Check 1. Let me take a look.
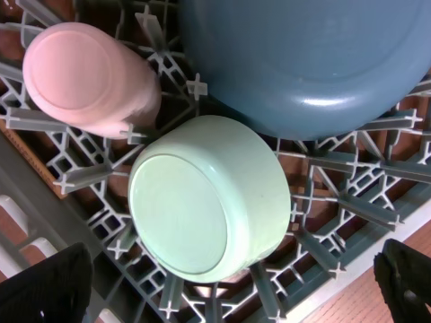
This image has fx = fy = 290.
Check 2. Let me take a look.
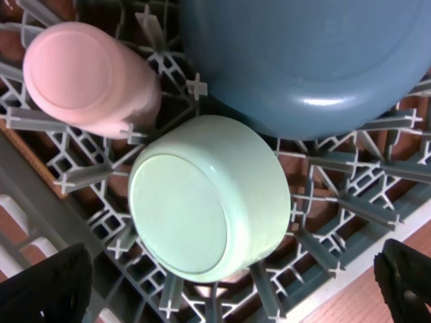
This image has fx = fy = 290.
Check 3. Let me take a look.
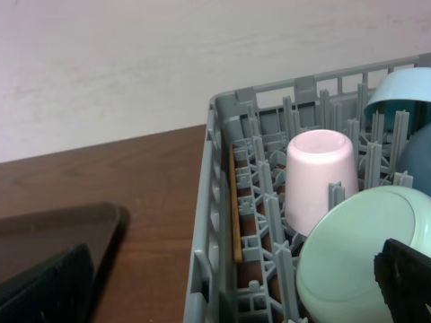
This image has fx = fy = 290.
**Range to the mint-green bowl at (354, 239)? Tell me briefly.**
It's 17.5 centimetres away.

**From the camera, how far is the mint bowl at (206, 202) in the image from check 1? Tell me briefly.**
The mint bowl at (206, 202) in the image from check 1 sits about 17.2 centimetres away.

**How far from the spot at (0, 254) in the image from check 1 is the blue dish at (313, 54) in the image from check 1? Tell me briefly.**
About 23.0 centimetres, straight-line.

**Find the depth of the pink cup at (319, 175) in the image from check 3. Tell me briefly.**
Estimated at 23.9 centimetres.

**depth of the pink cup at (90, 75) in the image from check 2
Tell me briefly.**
Depth: 16.6 centimetres.

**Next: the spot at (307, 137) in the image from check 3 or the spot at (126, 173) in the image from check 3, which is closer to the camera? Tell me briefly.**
Looks like the spot at (307, 137) in the image from check 3.

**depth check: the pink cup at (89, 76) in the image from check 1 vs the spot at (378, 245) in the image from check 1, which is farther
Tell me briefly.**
Looks like the spot at (378, 245) in the image from check 1.

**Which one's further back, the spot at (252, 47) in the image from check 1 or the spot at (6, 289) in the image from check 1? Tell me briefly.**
The spot at (252, 47) in the image from check 1.

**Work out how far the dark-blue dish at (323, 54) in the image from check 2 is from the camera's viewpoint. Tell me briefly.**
18.1 centimetres from the camera.

